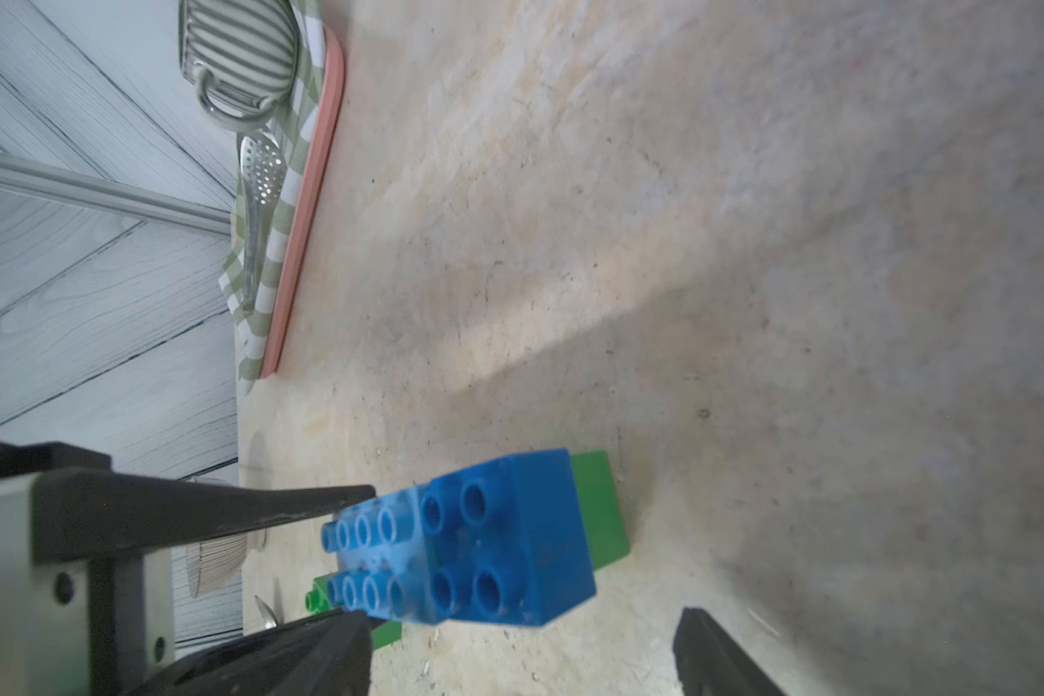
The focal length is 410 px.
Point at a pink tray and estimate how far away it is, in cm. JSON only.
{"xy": [332, 69], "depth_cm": 28.4}
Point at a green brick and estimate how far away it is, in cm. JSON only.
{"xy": [603, 520], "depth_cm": 12.1}
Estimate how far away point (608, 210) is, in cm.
13.4
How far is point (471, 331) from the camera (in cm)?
18.6
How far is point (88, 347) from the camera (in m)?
0.617
